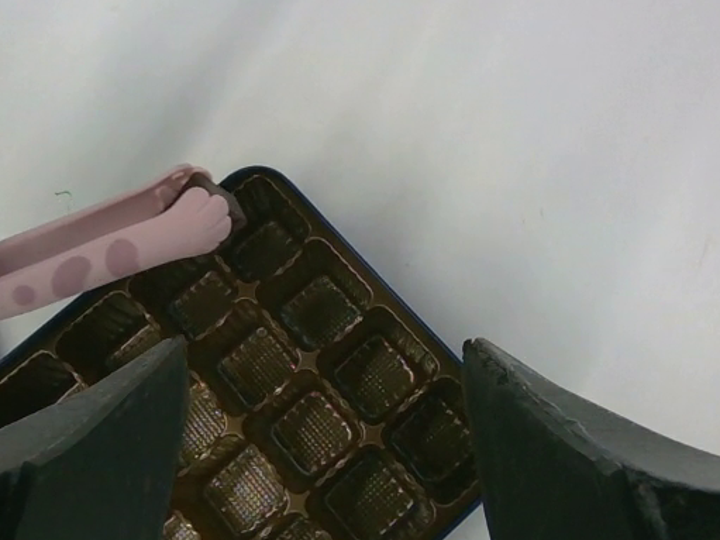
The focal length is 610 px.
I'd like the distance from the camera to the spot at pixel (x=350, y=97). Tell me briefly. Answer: Close to 36.4cm.
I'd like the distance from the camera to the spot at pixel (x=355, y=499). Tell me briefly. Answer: Close to 25.2cm.
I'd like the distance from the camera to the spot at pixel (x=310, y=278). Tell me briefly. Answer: Close to 28.4cm.
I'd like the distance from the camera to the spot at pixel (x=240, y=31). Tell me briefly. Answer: Close to 37.9cm.
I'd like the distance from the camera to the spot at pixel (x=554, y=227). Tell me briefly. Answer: Close to 33.9cm.
